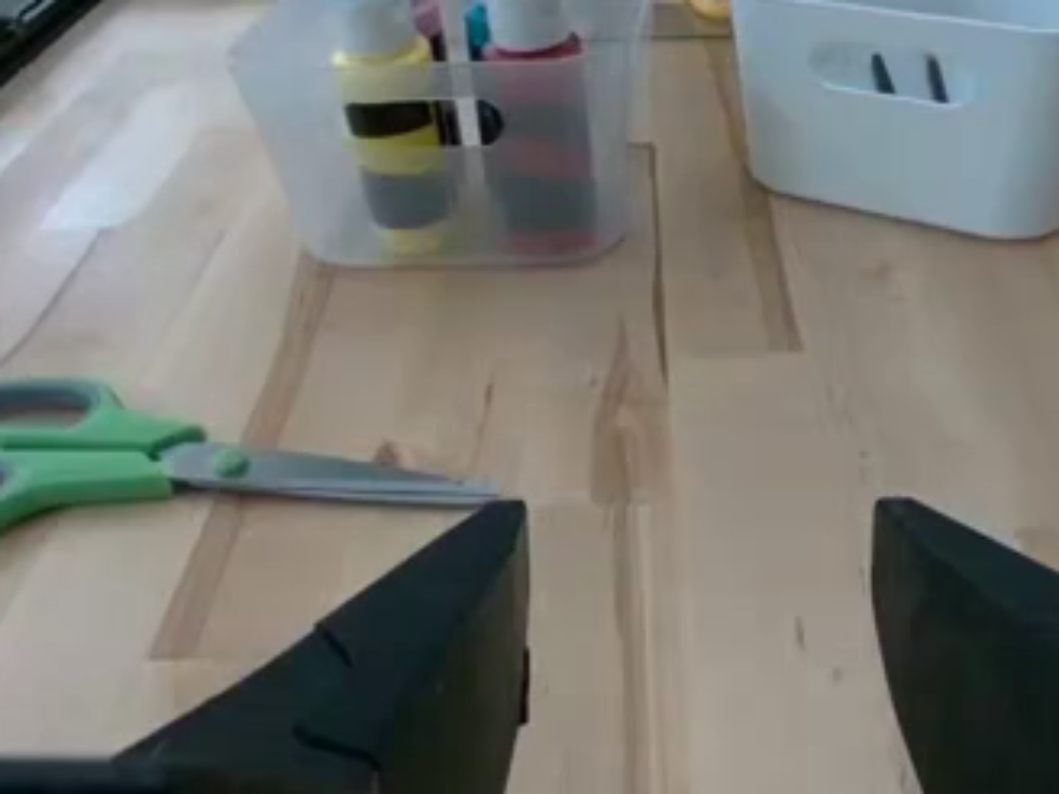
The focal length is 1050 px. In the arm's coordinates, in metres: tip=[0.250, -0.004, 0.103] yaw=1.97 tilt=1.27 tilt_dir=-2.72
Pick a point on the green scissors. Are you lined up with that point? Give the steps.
Green scissors: pixel (121, 463)
Where the gripper would land if lowered vertically: below the image
Offset right in the image ≈ -0.163 m
Offset up in the image ≈ 0.147 m
Image right, in the arm's axes = (cos(yaw), sin(yaw)) = (cos(1.97), sin(1.97)) = (-0.389, 0.921)
Image up, in the arm's axes = (-sin(yaw), cos(yaw)) = (-0.921, -0.389)
Move = offset right × image right + offset up × image up = -0.163 × (-0.389, 0.921) + 0.147 × (-0.921, -0.389) = (-0.072, -0.207) m
Target = tip + move = (0.250, -0.004) + (-0.072, -0.207) = (0.178, -0.211) m
Length of the move = √((-0.072)² + (-0.207)²) = 0.219 m
Lined up (within 0.02 m)? 0.219 ≥ 0.02, so no
